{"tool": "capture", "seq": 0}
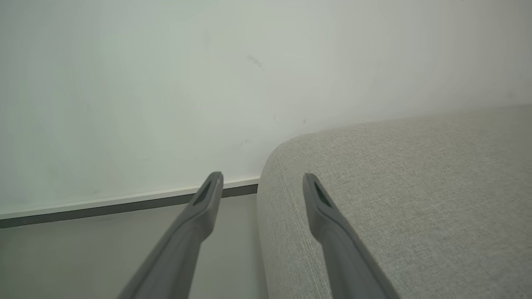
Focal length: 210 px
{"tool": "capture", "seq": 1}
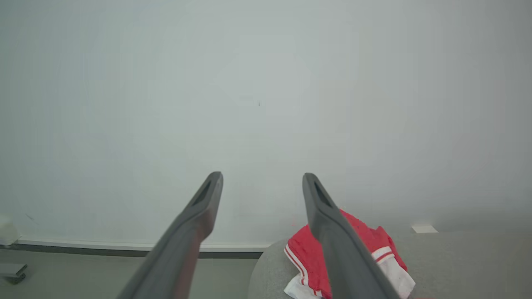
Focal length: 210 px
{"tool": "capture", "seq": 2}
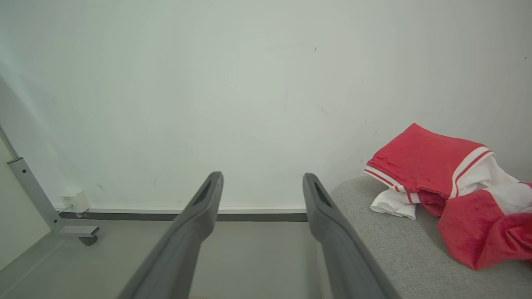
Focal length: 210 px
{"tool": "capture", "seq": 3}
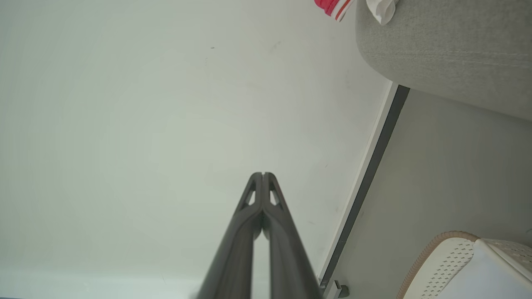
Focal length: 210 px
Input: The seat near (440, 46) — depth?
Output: 0.180m
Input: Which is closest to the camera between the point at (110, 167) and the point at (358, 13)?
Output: The point at (358, 13)
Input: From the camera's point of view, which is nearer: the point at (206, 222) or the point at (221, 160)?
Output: The point at (221, 160)
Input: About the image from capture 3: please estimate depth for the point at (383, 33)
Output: 0.251m
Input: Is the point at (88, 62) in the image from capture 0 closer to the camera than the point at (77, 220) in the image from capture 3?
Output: Yep
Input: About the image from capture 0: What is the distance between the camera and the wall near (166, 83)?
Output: 0.484m
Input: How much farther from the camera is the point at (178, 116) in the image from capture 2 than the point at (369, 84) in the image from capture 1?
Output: 0.157m
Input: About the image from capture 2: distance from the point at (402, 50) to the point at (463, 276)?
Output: 0.528m
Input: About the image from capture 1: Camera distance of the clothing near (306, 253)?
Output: 0.338m
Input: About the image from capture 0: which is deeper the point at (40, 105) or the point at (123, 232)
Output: The point at (123, 232)
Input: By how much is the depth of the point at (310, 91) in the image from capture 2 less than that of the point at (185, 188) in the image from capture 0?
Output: 0.088m
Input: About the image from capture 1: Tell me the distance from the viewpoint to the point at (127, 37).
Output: 0.467m
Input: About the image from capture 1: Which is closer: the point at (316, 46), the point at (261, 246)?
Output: The point at (316, 46)
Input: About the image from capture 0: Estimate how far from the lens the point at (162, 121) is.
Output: 0.535m
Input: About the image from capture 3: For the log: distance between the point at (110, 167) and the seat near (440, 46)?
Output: 0.846m
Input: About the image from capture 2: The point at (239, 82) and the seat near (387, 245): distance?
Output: 0.529m
